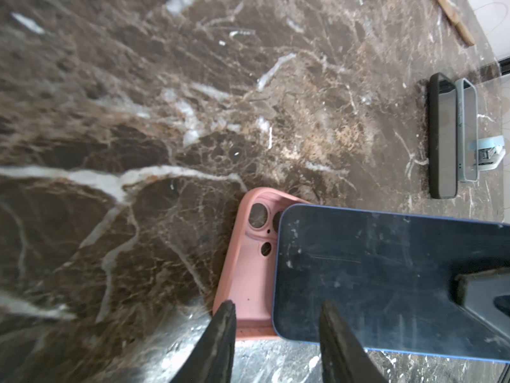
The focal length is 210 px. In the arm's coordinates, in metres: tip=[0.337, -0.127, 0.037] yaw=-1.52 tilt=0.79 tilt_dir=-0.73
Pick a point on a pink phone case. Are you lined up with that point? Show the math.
Pink phone case: at (248, 270)
Where the gripper would land, going straight down: (244, 294)
Error right in the image: about 0.002 m
Error up in the image: about 0.011 m
Image right, in the arm's axes = (cos(yaw), sin(yaw)) = (cos(-1.52), sin(-1.52)) = (0.051, -0.999)
Image up, in the arm's axes = (-sin(yaw), cos(yaw)) = (0.999, 0.051)
Move = error right * image right + error up * image up = 0.002 * (0.051, -0.999) + 0.011 * (0.999, 0.051) = (0.011, -0.001) m
Goal = tip + move = (0.337, -0.127) + (0.011, -0.001) = (0.348, -0.128) m
Distance to move = sqrt(0.011^2 + (-0.001)^2) = 0.011 m
Lined up (within 0.02 m)? 0.011 < 0.02, so yes
